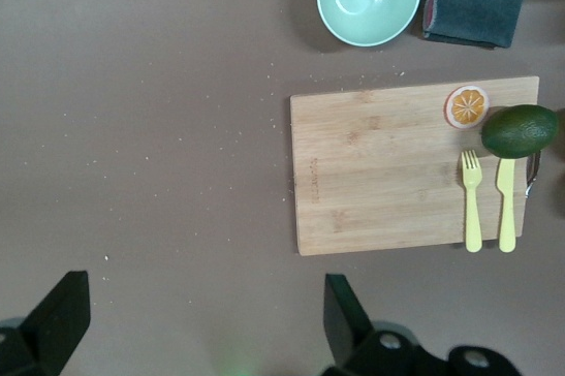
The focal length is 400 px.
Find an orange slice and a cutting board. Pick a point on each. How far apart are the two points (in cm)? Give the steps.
Orange slice: pixel (467, 104), depth ≈ 52.5 cm
Cutting board: pixel (377, 167), depth ≈ 55.2 cm
Difference in the image plane ≈ 14.0 cm
Depth difference = 55.2 - 52.5 = 2.7 cm
Straight-line distance = √(difference in the image plane² + depth difference²) = √(14.0² + 2.7²) = 14.3 cm
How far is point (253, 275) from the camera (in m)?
0.613
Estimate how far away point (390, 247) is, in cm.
58.5
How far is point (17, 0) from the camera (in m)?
0.509
